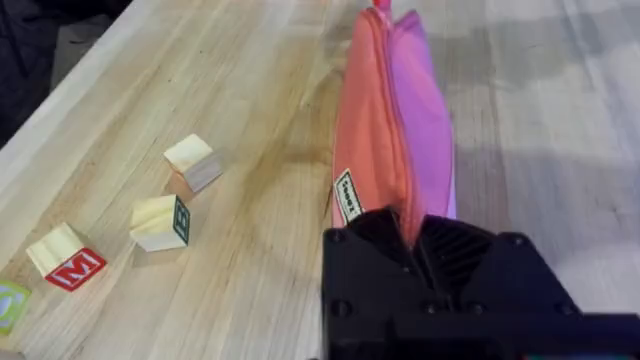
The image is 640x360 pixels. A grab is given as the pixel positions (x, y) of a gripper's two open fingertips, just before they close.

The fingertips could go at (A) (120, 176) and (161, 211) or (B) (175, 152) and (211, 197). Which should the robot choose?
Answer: B

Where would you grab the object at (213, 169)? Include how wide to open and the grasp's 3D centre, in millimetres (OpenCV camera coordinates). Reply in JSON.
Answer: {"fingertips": [[161, 162], [229, 187]], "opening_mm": 69, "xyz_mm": [-102, -8, 302]}

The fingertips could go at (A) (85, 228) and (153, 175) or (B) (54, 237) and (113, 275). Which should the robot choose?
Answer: B

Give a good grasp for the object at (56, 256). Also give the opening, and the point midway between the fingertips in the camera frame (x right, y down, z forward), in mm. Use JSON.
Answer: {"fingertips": [[33, 293], [115, 231]], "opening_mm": 63, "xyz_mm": [-174, 56, 264]}

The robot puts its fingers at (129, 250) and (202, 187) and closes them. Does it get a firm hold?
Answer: No

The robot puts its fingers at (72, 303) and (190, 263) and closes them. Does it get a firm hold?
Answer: No

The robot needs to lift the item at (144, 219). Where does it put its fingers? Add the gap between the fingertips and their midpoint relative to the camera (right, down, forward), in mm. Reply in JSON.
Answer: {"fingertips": [[112, 243], [218, 208]], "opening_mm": 80, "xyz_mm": [-114, 31, 276]}

